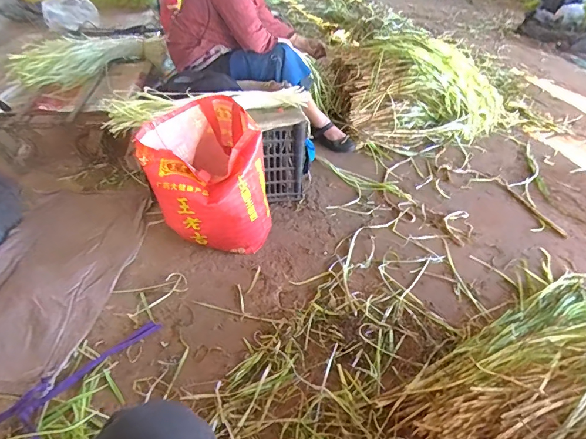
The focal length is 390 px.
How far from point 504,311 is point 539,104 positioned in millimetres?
1663

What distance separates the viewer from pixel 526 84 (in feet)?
7.999

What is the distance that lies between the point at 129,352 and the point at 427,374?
26.70 inches

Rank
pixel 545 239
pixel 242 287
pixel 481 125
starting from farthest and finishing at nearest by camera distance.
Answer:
1. pixel 481 125
2. pixel 545 239
3. pixel 242 287

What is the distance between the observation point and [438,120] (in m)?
1.782

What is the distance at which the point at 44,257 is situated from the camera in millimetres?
1090

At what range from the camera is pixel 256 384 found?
2.823 ft

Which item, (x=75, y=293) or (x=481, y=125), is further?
(x=481, y=125)

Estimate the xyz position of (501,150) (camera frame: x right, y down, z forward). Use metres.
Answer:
(0.925, -0.306, 1.747)

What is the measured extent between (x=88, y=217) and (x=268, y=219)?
0.563m

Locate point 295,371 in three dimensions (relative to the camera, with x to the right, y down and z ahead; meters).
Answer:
(0.005, 0.342, 0.886)

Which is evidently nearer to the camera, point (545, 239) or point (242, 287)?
point (242, 287)

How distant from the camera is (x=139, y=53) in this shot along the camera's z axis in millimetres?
1804

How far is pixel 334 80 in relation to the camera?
1812 mm

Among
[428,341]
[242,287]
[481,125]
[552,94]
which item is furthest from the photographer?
[552,94]

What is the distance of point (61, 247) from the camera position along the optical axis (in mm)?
1131

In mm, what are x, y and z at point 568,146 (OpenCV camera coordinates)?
(1281, -340, 1836)

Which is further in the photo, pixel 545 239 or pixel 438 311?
pixel 545 239

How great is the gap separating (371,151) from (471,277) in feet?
2.356

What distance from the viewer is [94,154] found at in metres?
1.404

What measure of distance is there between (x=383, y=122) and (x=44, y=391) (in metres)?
1.517

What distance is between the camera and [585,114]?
2.139m

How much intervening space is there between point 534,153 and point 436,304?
108.7cm
